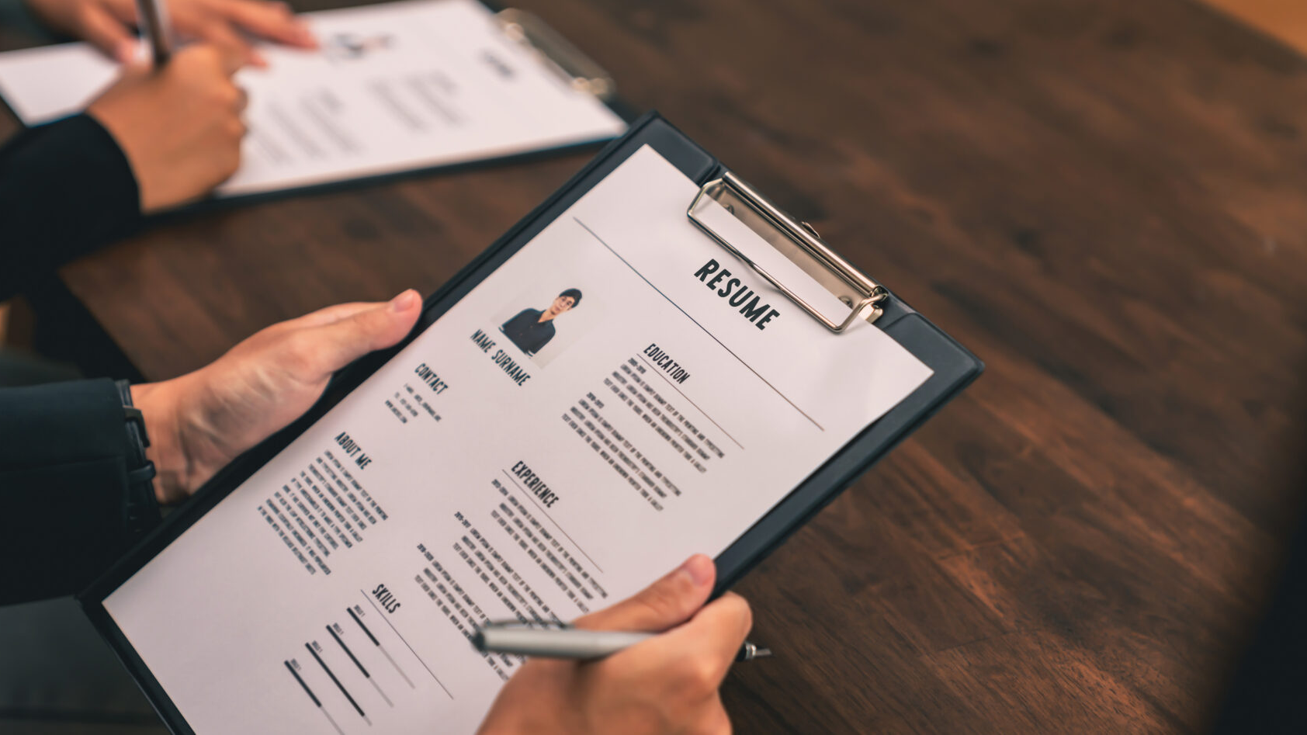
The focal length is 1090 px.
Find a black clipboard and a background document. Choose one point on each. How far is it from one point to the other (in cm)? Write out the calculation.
Black clipboard: at (521, 36), depth: about 61.6 cm
Background document: at (358, 93), depth: about 56.8 cm
Offset in the image plane: about 9.3 cm
Depth offset = 61.6 - 56.8 = 4.8 cm
Distance = sqrt(offset in the image plane^2 + depth offset^2) = sqrt(9.3^2 + 4.8^2) = 10.5 cm
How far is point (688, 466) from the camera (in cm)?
33.0
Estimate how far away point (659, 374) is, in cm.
34.2
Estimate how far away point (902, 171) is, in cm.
56.1
